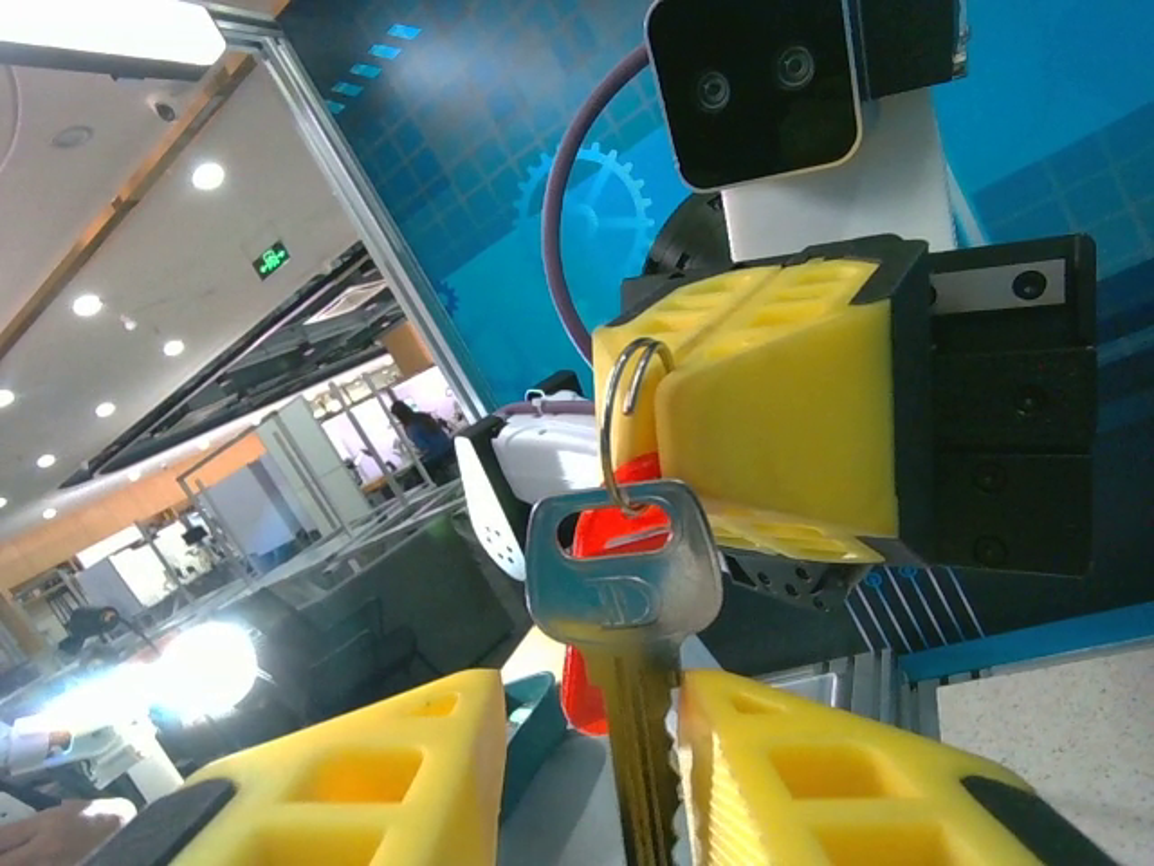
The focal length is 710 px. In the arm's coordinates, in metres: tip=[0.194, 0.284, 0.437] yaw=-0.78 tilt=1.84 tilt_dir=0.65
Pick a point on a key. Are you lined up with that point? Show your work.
Key: at (626, 608)
Spot straight below the gripper: (625, 764)
Error right in the image: about 0.011 m
Error up in the image: about -0.003 m
Image right, in the arm's axes = (cos(yaw), sin(yaw)) = (cos(-0.78), sin(-0.78)) = (0.711, -0.703)
Image up, in the arm's axes = (-sin(yaw), cos(yaw)) = (0.703, 0.711)
Move = error right * image right + error up * image up = 0.011 * (0.711, -0.703) + (-0.003) * (0.703, 0.711) = (0.006, -0.010) m
Goal = tip + move = (0.194, 0.284) + (0.006, -0.010) = (0.200, 0.274) m
Length of the move = sqrt(0.006^2 + (-0.010)^2) = 0.012 m
Lined up (within 0.02 m)? 0.012 < 0.02, so yes
